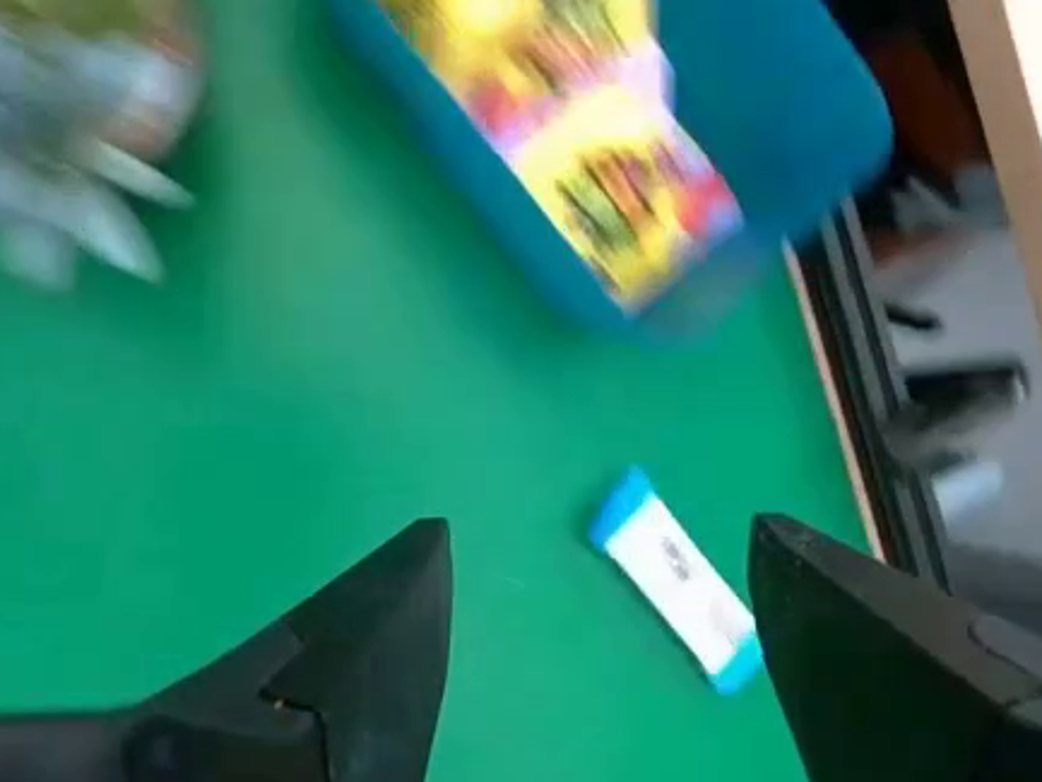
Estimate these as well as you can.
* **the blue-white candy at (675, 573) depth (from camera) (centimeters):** 30.8
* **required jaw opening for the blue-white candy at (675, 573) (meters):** 0.029
